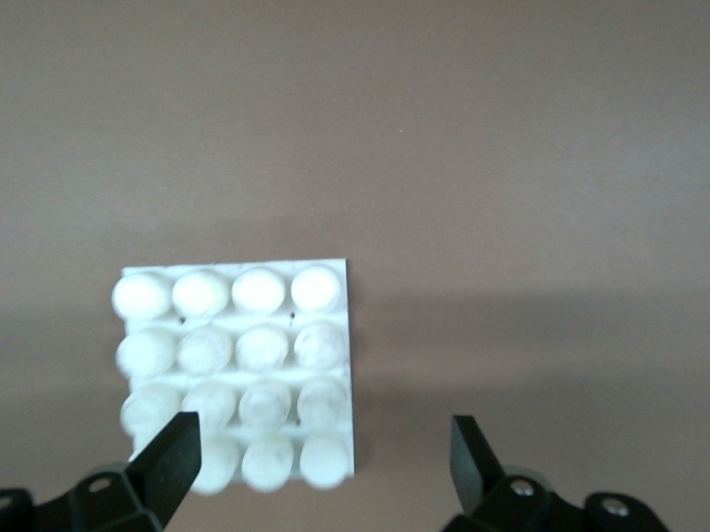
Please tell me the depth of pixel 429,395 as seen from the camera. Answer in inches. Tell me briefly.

10.0 inches.

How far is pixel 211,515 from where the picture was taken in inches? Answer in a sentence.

I'd estimate 10.0 inches.

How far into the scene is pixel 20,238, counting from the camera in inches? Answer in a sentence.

I'd estimate 9.7 inches.

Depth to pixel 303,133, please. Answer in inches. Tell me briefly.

Estimated at 9.7 inches.

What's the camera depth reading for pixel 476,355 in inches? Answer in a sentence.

That's 10.0 inches.

